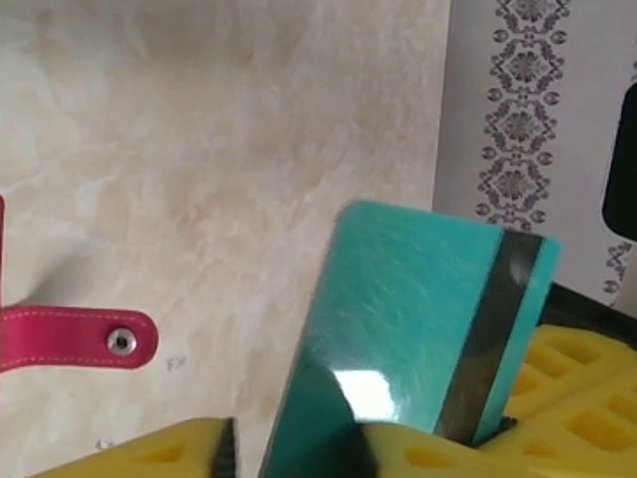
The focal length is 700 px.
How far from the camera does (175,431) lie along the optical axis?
8.5 cm

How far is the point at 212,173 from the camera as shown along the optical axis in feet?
1.087

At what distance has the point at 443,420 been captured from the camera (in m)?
0.109

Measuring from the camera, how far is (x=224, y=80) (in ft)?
1.077

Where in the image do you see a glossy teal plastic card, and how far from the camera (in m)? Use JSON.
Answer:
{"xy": [417, 320], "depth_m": 0.101}

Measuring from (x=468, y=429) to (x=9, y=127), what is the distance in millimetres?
175

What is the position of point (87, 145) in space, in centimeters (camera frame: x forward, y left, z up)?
(25.2, 8.5, 3.5)

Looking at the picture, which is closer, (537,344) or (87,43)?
(537,344)

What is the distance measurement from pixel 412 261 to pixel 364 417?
2.3 centimetres

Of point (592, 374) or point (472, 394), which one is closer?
point (472, 394)

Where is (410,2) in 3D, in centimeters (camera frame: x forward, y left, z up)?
(55.8, -7.4, 19.3)

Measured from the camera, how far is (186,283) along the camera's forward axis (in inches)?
12.85

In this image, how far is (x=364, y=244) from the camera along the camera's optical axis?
96 mm

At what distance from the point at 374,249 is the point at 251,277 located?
291mm

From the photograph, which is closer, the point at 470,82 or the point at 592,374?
the point at 592,374

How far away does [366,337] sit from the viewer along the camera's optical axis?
0.323 feet

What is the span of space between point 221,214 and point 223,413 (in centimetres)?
11.1

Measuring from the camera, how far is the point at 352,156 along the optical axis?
49.1 cm
